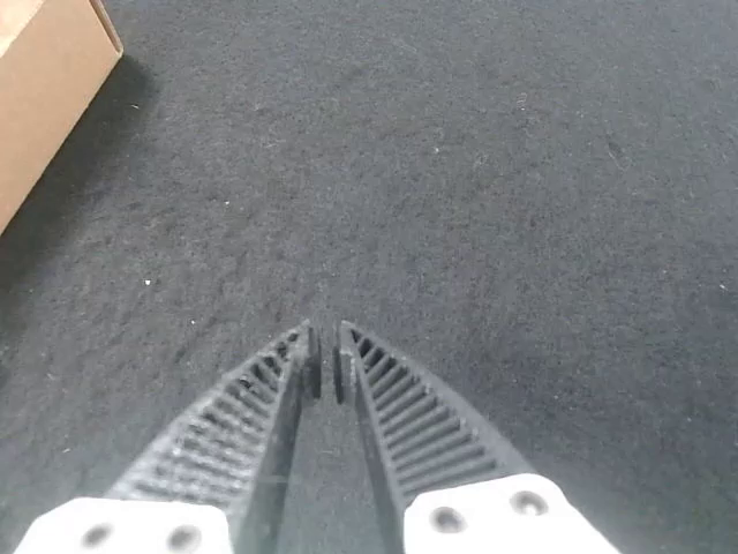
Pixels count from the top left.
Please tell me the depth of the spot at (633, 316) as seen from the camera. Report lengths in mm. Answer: Roughly 188 millimeters.
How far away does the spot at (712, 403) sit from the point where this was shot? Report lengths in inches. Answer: Maybe 6.9 inches.
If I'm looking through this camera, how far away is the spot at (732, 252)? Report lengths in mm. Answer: The camera is 197 millimeters from the spot at (732, 252).
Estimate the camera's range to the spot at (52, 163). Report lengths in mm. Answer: Close to 229 millimeters.
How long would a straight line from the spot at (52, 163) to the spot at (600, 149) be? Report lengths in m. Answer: roughly 0.236 meters
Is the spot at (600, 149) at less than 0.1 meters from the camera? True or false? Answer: false
